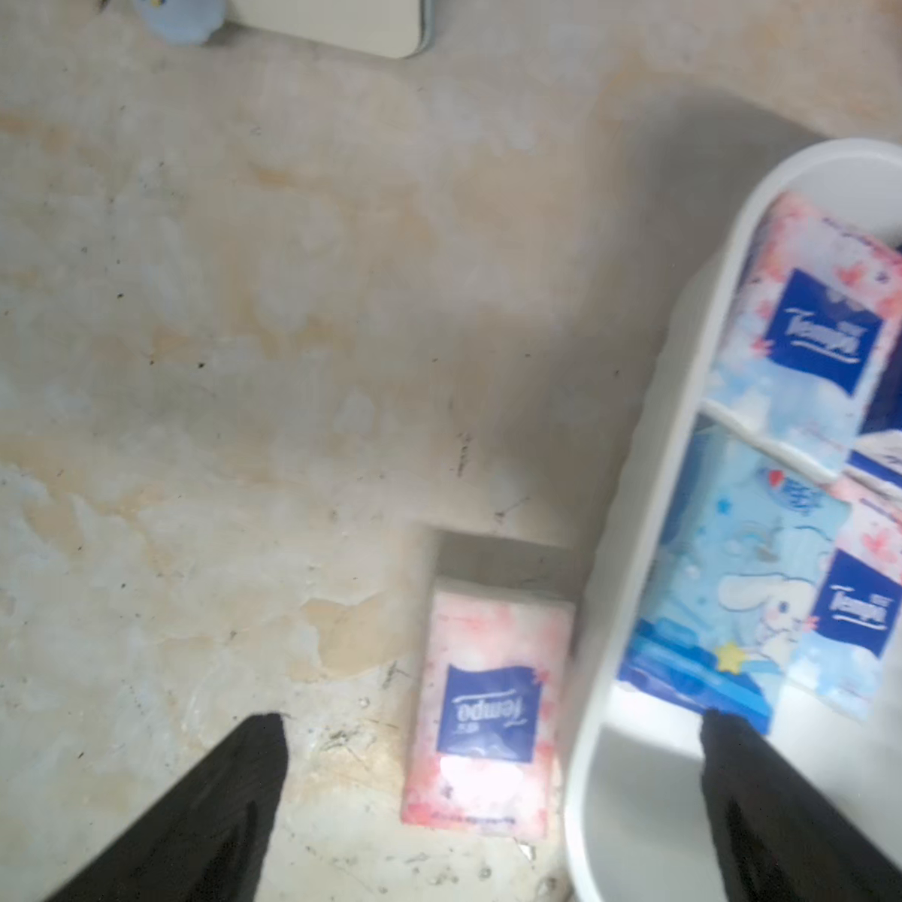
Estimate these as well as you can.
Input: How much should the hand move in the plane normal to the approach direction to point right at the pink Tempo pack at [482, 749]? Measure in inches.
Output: 0.3 to the left; 2.8 down
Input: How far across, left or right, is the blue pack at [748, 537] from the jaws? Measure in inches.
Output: 2.8 to the right
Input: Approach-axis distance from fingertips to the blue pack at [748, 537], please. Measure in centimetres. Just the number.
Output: 6.0
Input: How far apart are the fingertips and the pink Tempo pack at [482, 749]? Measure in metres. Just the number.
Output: 0.087
